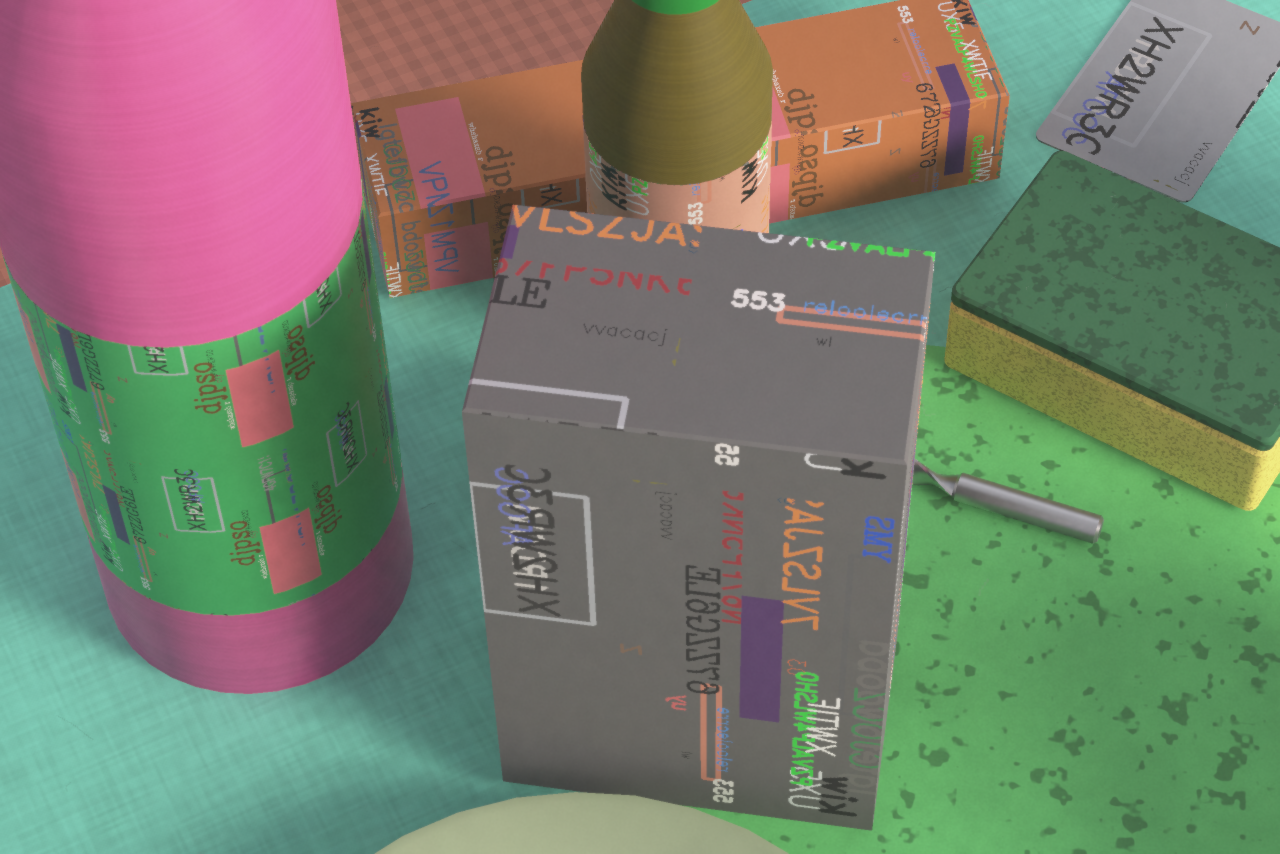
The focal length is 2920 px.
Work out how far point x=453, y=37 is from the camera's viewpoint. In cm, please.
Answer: I'd estimate 203.7 centimetres.
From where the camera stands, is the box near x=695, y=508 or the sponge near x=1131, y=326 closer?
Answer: It looks like the box is nearer.
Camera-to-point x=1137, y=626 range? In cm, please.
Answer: The camera is 81.0 centimetres from point x=1137, y=626.
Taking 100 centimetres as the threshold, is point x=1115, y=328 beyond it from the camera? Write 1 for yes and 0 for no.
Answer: 0
